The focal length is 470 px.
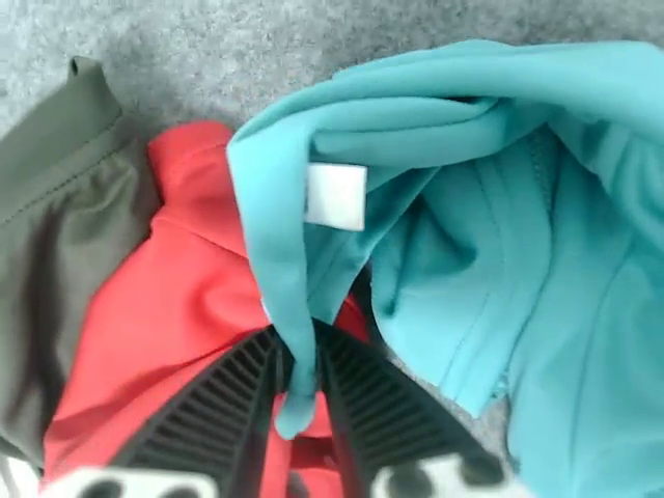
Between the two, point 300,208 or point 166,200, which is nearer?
point 300,208

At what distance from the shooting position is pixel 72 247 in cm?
15.2

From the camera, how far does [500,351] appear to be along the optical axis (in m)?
0.14

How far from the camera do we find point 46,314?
162 millimetres

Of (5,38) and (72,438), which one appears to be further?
(5,38)

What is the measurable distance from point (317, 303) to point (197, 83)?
0.355ft

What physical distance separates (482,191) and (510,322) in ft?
0.13

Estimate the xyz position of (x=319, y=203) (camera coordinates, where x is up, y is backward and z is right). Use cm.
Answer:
(1.0, -10.4, -0.3)

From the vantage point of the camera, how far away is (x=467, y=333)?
137mm

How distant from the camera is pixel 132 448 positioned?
8.1cm

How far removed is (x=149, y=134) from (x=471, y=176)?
13.3 cm

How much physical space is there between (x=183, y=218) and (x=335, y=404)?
0.08 metres

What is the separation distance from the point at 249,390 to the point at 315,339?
27mm

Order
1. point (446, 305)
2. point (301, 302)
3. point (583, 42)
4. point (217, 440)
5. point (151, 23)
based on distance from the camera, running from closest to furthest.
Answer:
1. point (217, 440)
2. point (301, 302)
3. point (446, 305)
4. point (583, 42)
5. point (151, 23)

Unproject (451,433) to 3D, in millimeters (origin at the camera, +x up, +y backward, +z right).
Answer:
(-32, -83, 22)

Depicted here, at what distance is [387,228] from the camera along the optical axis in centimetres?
13.8

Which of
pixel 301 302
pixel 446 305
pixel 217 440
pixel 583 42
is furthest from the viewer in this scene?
pixel 583 42

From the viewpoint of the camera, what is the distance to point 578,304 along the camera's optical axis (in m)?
0.14

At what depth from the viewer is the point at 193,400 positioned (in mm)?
94

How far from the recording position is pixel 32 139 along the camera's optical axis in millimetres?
142

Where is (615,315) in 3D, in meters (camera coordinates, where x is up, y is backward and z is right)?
(-0.019, -0.136, 0.083)

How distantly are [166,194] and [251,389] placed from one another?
9.1cm

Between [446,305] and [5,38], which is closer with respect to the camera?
[446,305]
